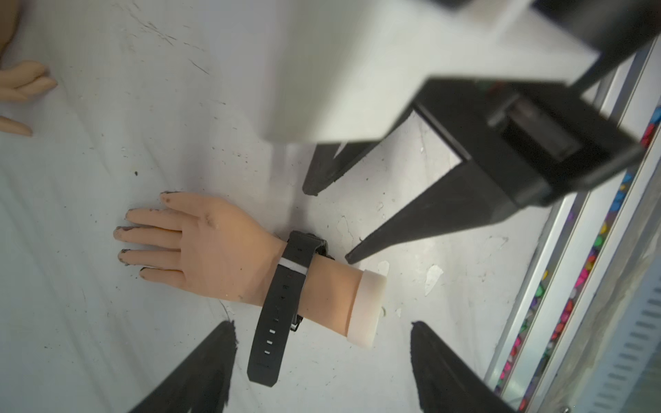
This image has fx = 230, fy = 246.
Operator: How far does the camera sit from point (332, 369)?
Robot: ~0.250 meters
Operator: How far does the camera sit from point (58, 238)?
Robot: ~0.245 meters
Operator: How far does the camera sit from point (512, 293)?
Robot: ~0.219 meters
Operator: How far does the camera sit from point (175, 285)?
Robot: ~0.214 meters
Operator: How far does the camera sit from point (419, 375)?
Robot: ~0.089 meters
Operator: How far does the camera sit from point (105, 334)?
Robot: ~0.265 meters
